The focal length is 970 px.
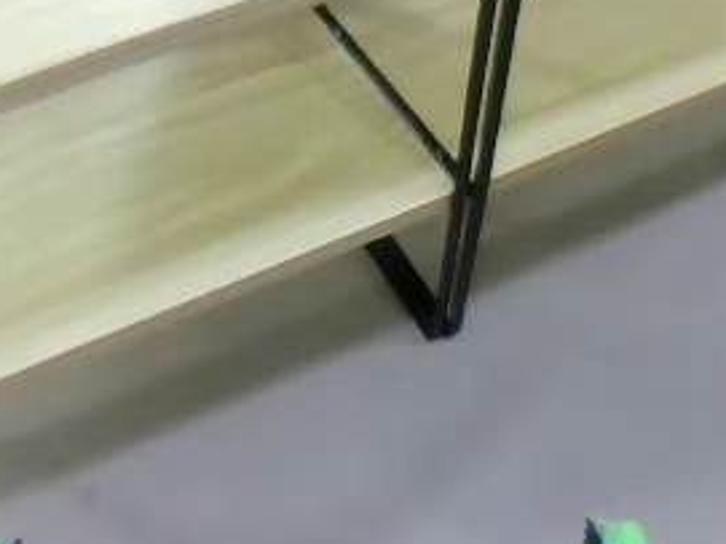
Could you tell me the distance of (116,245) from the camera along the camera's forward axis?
526 mm

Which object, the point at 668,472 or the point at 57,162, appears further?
the point at 668,472

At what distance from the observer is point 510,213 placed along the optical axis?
0.75 m

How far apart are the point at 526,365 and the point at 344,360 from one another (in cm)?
12.8

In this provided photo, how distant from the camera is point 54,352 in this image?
1.587 feet

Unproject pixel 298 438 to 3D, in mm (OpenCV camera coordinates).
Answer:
(-42, 110, 637)

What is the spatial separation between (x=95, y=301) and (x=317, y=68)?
216 mm

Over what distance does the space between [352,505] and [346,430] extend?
5.4 cm

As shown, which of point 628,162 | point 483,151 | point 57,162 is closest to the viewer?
point 483,151

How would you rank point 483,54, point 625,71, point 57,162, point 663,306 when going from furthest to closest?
point 663,306 > point 625,71 > point 57,162 > point 483,54

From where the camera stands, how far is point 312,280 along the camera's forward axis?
27.87 inches

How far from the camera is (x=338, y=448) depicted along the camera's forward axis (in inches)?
24.94

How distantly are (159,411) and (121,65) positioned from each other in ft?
1.08

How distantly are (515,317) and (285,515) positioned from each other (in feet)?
0.72

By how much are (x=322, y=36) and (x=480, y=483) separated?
31.2 centimetres

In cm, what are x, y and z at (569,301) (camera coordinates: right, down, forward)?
(15.2, 2.1, 70.7)

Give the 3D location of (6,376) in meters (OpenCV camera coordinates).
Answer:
(-0.183, 0.054, 0.475)

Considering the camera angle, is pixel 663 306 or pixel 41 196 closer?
pixel 41 196

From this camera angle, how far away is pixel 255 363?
0.67 meters

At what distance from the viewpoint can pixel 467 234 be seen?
58.5 cm

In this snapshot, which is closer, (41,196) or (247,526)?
(41,196)

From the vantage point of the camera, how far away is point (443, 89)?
603mm

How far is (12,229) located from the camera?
20.91 inches
